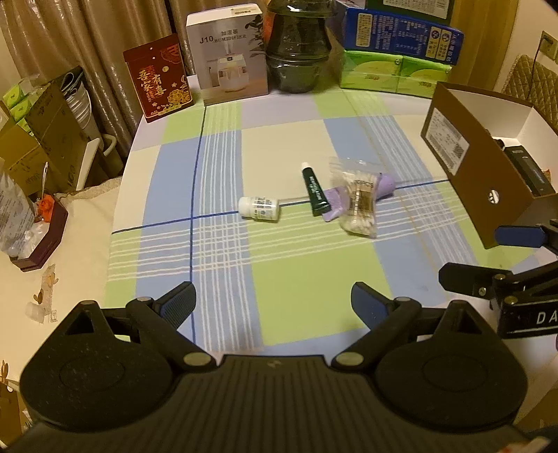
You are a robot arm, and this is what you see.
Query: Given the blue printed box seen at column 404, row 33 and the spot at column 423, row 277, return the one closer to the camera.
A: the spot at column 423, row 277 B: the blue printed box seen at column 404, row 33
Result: A: the spot at column 423, row 277
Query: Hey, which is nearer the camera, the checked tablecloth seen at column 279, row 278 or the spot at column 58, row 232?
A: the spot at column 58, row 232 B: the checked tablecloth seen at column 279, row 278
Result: B: the checked tablecloth seen at column 279, row 278
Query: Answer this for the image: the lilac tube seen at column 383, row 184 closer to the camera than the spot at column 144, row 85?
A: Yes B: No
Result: A: Yes
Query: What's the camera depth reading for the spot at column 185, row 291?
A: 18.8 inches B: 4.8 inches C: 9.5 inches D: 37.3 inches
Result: B: 4.8 inches
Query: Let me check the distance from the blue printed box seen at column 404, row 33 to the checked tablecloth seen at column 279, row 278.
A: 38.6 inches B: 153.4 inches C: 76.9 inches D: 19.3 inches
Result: D: 19.3 inches
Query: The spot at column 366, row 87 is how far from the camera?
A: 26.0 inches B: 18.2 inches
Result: B: 18.2 inches
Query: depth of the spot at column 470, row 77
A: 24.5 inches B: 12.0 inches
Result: A: 24.5 inches
